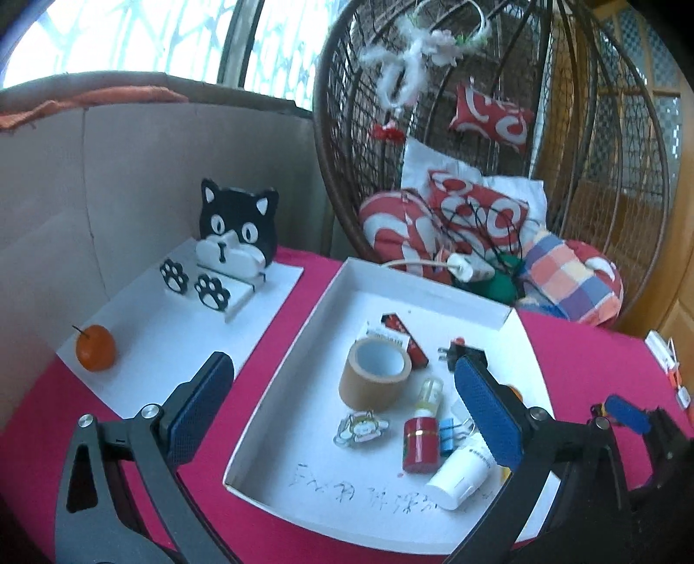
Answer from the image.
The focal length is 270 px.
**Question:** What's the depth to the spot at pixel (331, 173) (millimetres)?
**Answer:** It's roughly 391 mm from the lens.

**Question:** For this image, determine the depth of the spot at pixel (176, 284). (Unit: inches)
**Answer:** The depth is 10.4 in.

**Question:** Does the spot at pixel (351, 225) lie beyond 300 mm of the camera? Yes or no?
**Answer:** yes

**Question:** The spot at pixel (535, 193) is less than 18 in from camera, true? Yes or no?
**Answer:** no

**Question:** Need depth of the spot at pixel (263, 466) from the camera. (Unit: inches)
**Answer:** I'd say 5.9 in.

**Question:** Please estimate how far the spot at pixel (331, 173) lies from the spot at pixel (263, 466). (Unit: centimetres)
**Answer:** About 38.6 cm, straight-line.

